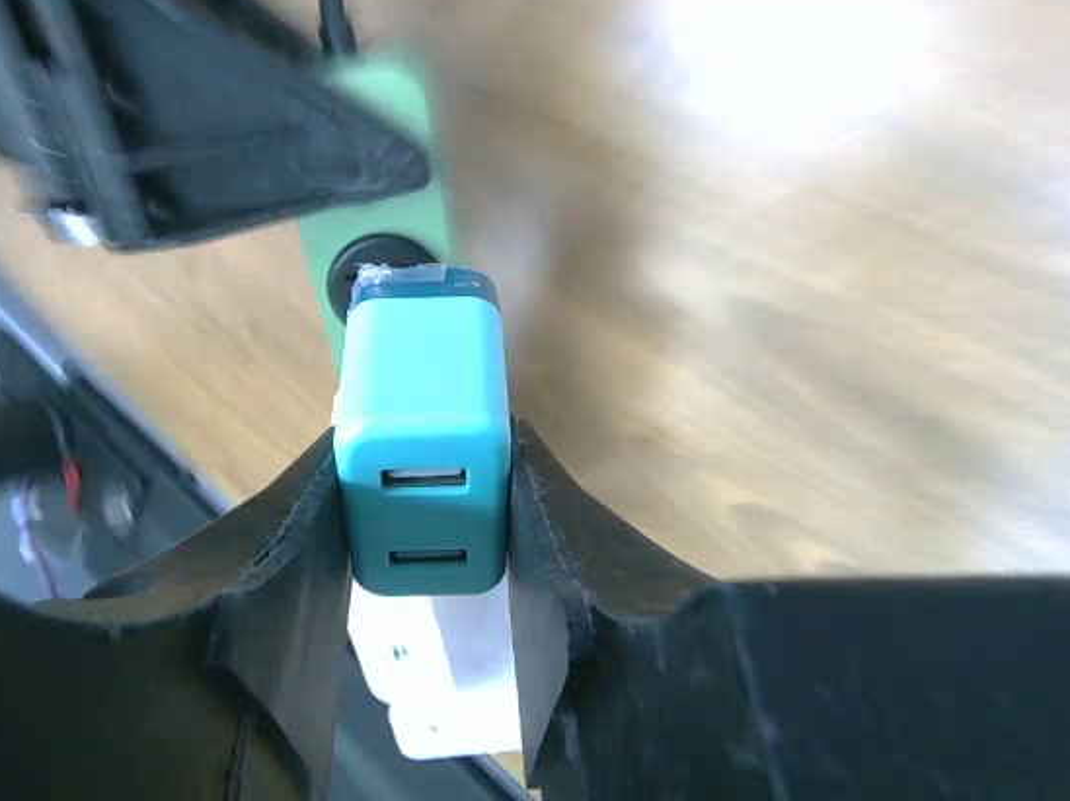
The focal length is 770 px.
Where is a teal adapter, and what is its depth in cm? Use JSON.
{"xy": [423, 425], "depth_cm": 10.9}
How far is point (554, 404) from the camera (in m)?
0.313
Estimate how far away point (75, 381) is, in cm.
50.7
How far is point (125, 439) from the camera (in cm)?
48.8
